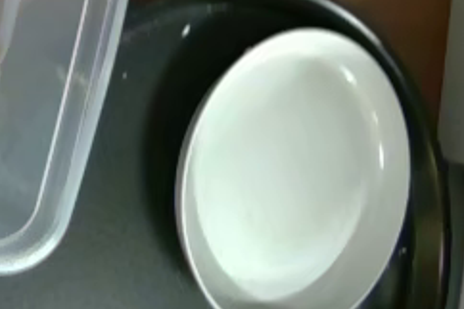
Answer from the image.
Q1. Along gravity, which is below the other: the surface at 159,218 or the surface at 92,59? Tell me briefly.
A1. Of the surface at 159,218 and the surface at 92,59, the surface at 159,218 is lower.

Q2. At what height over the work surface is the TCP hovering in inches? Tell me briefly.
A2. The tool tip's height over the work surface is 8.5 in.

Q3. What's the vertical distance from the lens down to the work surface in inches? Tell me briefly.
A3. The camera is 11.7 in above the work surface.

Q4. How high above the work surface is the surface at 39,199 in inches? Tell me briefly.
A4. The surface at 39,199 is 4.0 in above the work surface.

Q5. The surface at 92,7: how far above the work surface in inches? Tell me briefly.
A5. Relative to the work surface, the height of the surface at 92,7 is 3.9 in.

